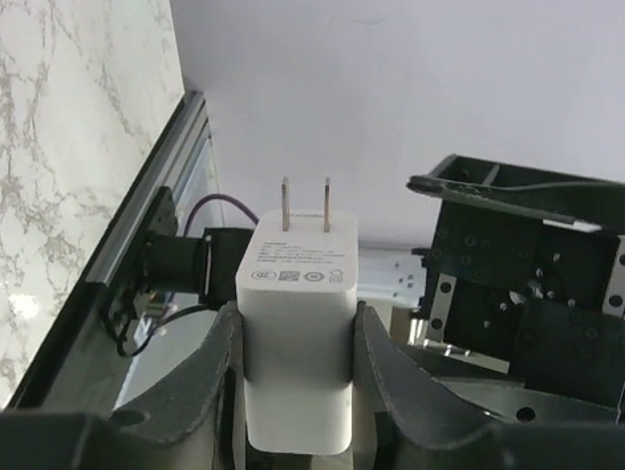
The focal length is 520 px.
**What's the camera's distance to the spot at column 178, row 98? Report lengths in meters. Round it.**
0.67

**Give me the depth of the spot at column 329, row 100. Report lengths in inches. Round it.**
30

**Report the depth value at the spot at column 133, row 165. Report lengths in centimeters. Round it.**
54

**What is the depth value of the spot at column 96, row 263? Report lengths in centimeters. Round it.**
48

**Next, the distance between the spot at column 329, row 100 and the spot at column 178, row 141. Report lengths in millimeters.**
230

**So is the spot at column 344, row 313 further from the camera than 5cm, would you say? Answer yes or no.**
Yes.

